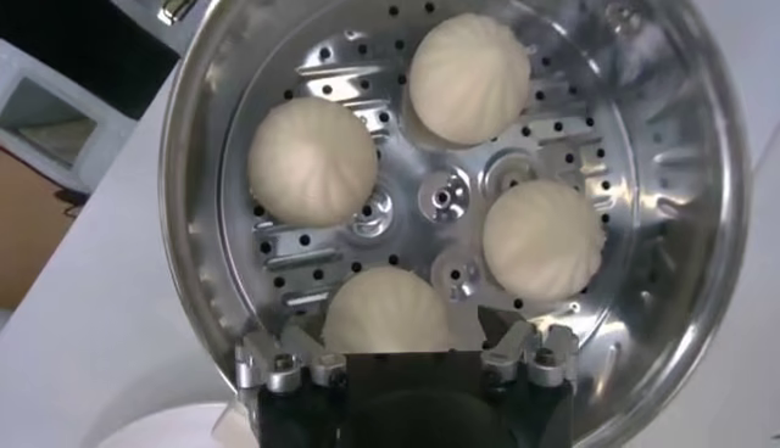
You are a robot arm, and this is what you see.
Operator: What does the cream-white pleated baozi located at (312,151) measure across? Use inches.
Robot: 2.7 in
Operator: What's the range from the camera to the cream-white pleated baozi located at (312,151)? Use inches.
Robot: 8.0 in
